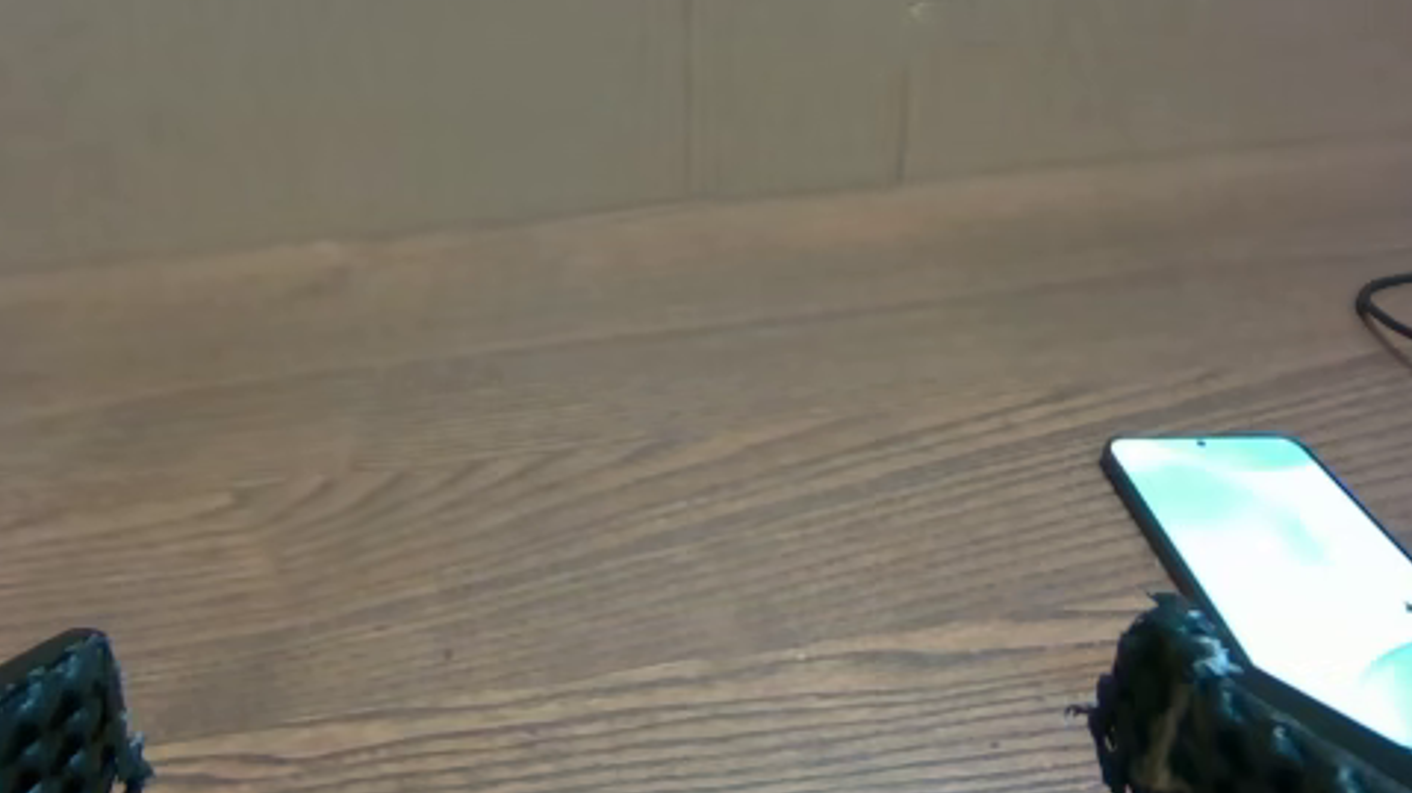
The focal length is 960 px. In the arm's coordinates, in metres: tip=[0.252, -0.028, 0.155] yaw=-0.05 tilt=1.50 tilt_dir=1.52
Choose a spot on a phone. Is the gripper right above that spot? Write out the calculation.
Phone: pixel (1330, 608)
Spot straight below the gripper: below the image
Error right in the image ≈ 0.228 m
Error up in the image ≈ 0.152 m
Image right, in the arm's axes = (cos(yaw), sin(yaw)) = (cos(-0.05), sin(-0.05)) = (0.999, -0.050)
Image up, in the arm's axes = (-sin(yaw), cos(yaw)) = (0.050, 0.999)
Move = error right × image right + error up × image up = 0.228 × (0.999, -0.050) + 0.152 × (0.050, 0.999) = (0.235, 0.140) m
Goal = tip + move = (0.252, -0.028) + (0.235, 0.140) = (0.487, 0.112) m
Length of the move = √(0.235² + 0.140²) = 0.274 m
Lined up (within 0.02 m)? 0.274 ≥ 0.02, so no
